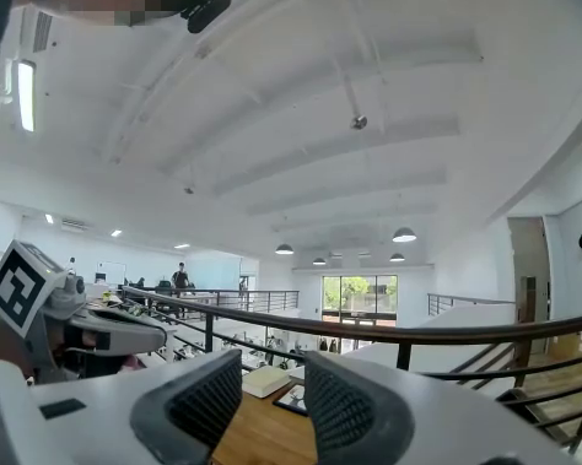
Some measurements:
Between the point at (287,165) and the point at (134,133), the greater distance from the camera belongs to the point at (287,165).
The point at (122,133) appears at a camera distance of 2.14 m.
As far as I can tell, the point at (256,152) is 3.55 m from the camera.
The camera sees the point at (205,281) at a depth of 5.01 m.
Measured from the camera, the point at (292,133) is 3.10 m away.
The point at (122,133) lies at a distance from the point at (205,281) of about 4.24 m.
